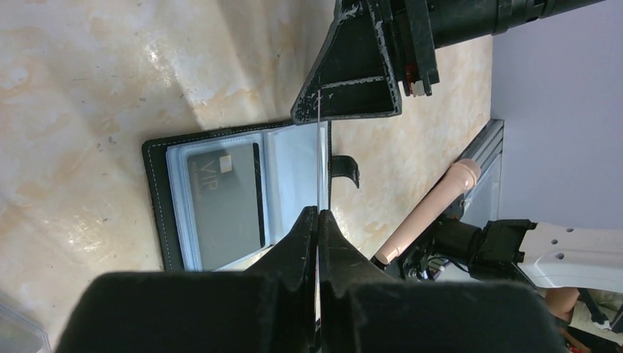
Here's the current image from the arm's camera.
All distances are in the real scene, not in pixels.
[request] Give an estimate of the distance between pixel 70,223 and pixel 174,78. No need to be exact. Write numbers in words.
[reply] ten centimetres
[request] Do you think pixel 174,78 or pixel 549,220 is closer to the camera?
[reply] pixel 174,78
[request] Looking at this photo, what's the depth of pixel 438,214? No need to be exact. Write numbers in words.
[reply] forty-seven centimetres
